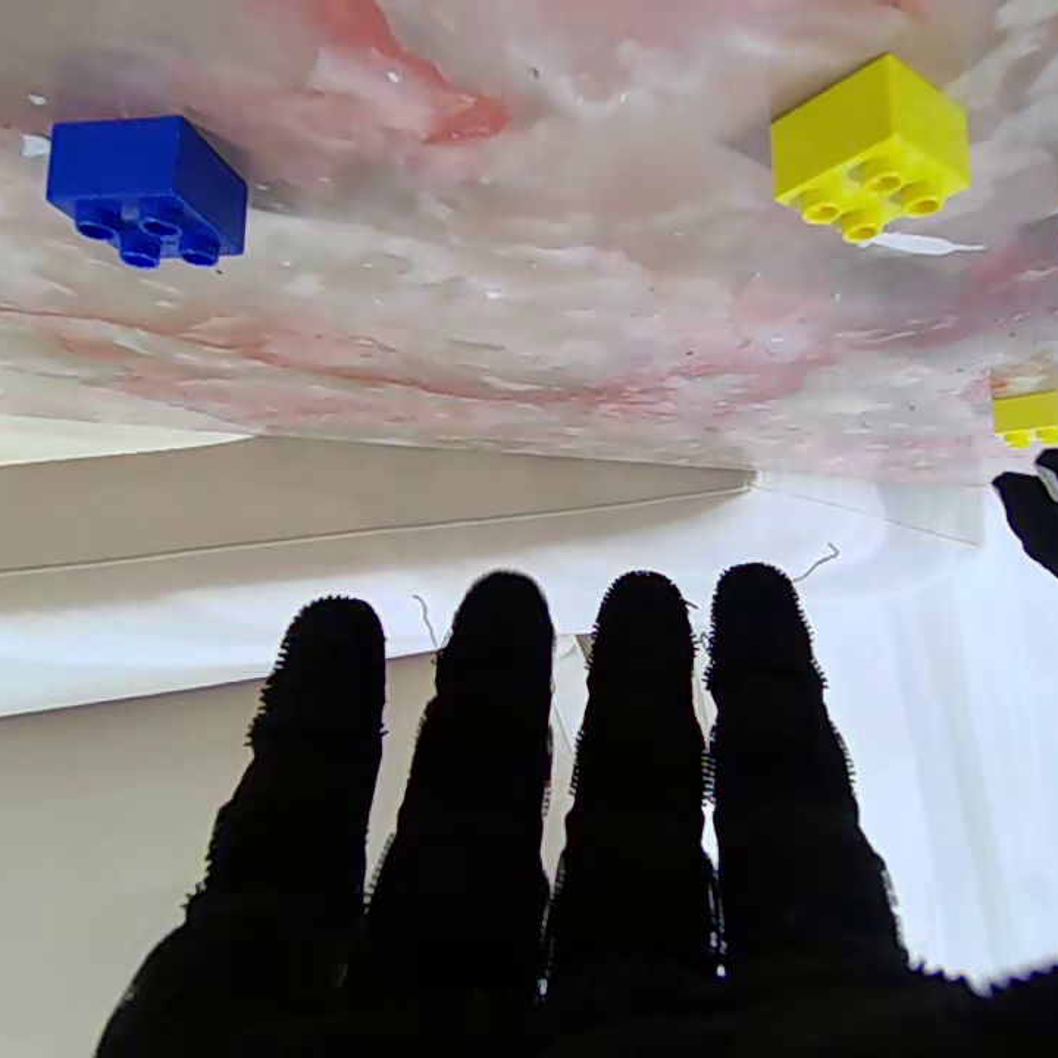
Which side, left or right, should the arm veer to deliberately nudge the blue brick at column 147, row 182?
Left.

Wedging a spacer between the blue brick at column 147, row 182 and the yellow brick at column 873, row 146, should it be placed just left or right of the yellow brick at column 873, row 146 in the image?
Left.

